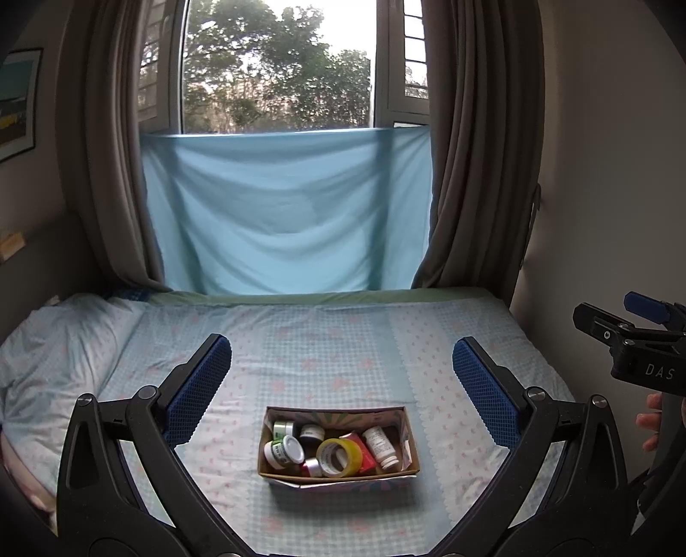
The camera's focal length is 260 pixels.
Comparing the bed at [343, 343] and the shallow cardboard box at [339, 474], the smaller distance from the camera belongs to the shallow cardboard box.
The white pill bottle at [380, 446] is at a depth of 48 cm.
The actual distance between the white pill bottle at [380, 446] and the light blue cloth at [283, 214] is close to 91 cm.
Looking at the point at [362, 145] and the point at [403, 446], what sits nearer the lens is the point at [403, 446].
The light blue cloth at [283, 214] is farther from the camera than the point at [484, 67] by 46 cm.
The z-distance from the camera to the point at [284, 50] is 79 cm.
